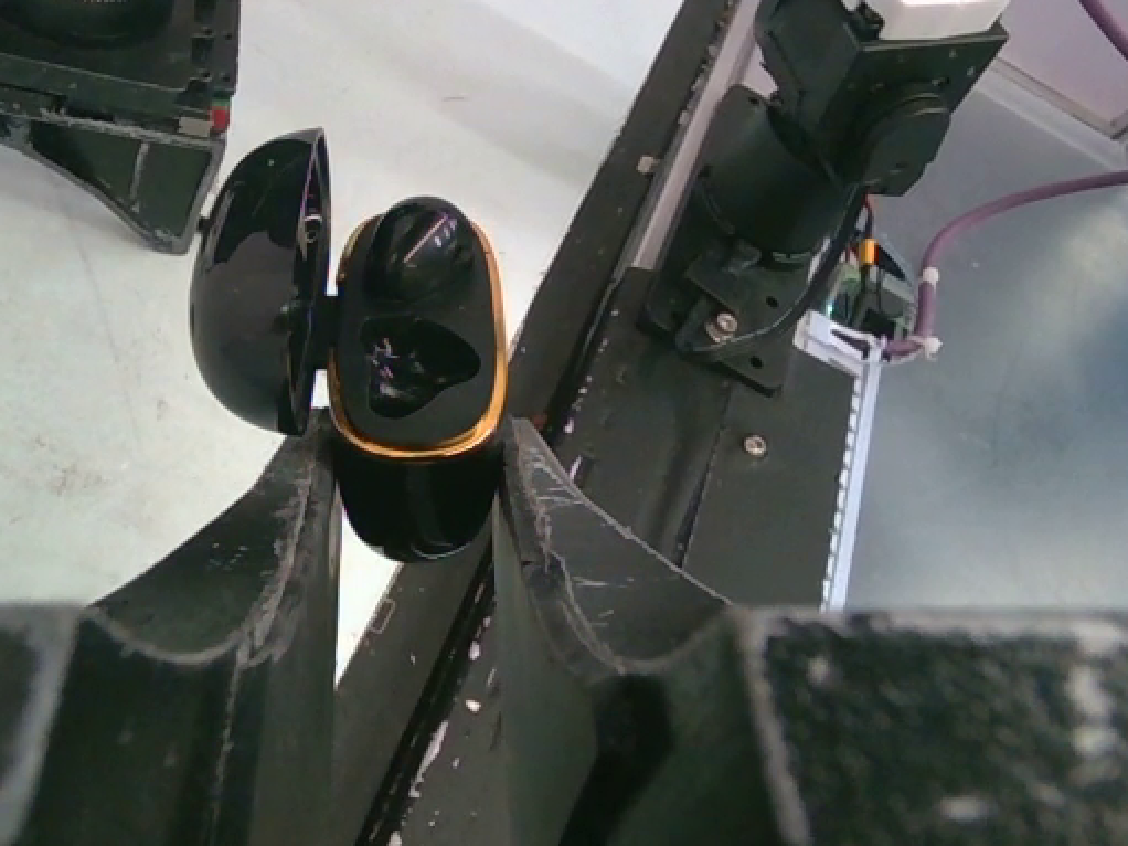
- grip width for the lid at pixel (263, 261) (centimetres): 1.7
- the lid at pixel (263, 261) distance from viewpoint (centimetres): 11.3
